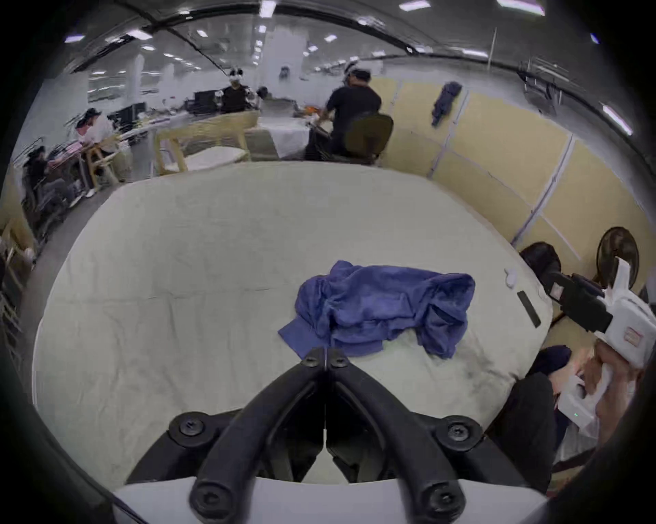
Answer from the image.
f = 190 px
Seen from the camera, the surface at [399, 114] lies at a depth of 1.75 meters.
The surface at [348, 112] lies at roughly 1.15 meters from the camera.
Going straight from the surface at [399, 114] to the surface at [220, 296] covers 2.53 meters.
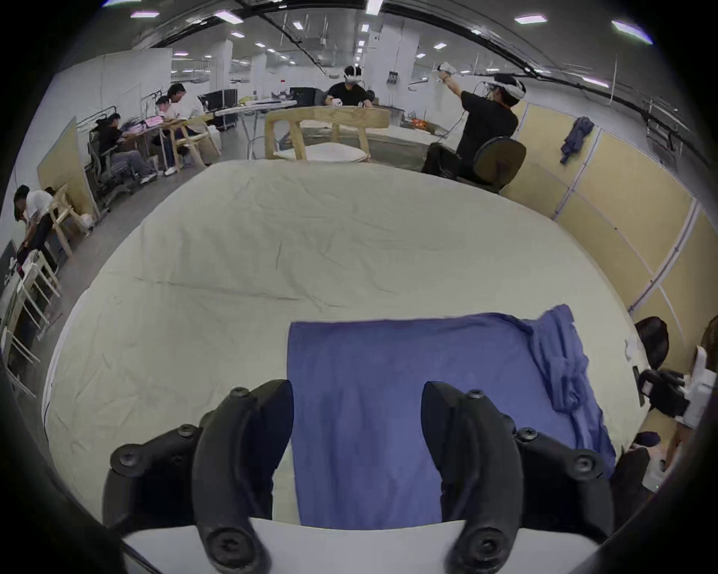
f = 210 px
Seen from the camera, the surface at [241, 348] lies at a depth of 0.23 meters.
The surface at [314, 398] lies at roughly 0.21 meters from the camera.
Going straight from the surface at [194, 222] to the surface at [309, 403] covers 0.47 meters.
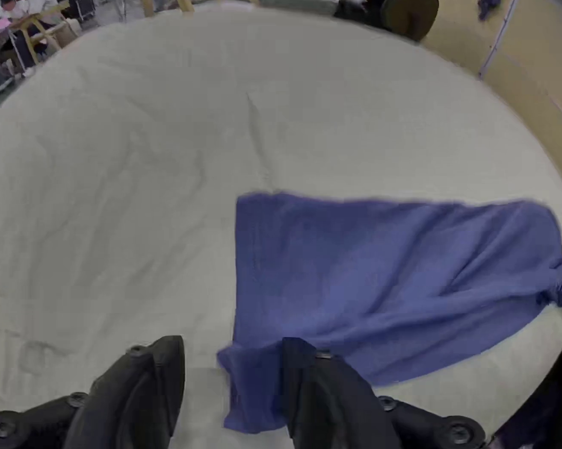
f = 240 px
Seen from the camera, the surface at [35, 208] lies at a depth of 0.15 meters.
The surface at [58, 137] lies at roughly 0.20 meters from the camera.
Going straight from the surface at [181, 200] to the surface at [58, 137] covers 0.21 meters.
